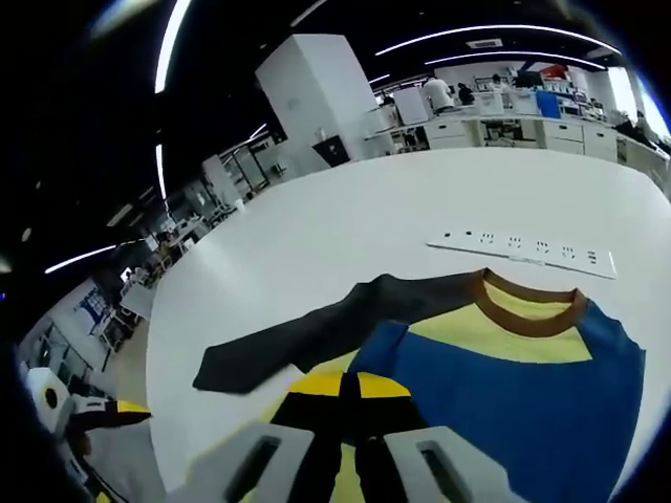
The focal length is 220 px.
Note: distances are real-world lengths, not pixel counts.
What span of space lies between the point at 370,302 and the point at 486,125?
436.6 cm

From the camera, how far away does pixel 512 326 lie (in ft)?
0.52

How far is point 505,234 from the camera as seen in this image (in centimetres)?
25.8

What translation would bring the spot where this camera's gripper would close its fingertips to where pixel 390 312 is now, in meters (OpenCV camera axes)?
(0.038, -0.007, 0.111)

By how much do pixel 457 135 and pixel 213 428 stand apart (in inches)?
91.18

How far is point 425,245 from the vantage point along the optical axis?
316mm

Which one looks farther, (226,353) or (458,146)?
(458,146)

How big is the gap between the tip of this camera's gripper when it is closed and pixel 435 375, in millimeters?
53

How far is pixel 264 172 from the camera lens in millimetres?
5865

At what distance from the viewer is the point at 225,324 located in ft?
1.20

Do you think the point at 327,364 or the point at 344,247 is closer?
the point at 327,364

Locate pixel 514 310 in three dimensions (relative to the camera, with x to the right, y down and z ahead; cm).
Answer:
(16.4, 4.1, 16.8)

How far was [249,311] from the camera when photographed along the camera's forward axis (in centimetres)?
36.8

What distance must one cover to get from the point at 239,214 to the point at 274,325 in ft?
4.19

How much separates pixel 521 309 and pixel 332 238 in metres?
0.37

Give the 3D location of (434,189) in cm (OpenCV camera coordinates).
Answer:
(20.4, -18.4, 45.6)

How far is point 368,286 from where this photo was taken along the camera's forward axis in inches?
10.86

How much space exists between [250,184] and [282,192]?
5511mm

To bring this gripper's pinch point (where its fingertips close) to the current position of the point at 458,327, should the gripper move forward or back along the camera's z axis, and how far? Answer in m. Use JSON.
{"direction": "forward", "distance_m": 0.061}

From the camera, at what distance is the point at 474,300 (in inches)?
7.93

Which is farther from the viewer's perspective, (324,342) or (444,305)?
(324,342)

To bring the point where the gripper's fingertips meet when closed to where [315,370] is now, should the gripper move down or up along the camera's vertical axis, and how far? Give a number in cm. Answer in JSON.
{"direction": "down", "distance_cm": 4.9}

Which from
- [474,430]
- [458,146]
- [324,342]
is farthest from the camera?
[458,146]

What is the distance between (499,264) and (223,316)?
47.8 cm

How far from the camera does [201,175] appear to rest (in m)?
4.73

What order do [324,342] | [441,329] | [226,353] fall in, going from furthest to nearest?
[226,353] → [324,342] → [441,329]

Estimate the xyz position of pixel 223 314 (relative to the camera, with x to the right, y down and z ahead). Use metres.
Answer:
(-0.251, 0.094, 0.398)
